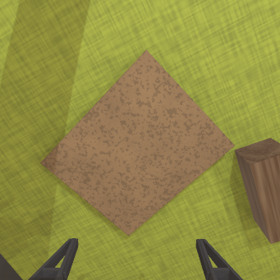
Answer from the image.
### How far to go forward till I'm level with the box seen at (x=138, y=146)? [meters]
0.164

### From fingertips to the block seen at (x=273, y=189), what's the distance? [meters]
0.211

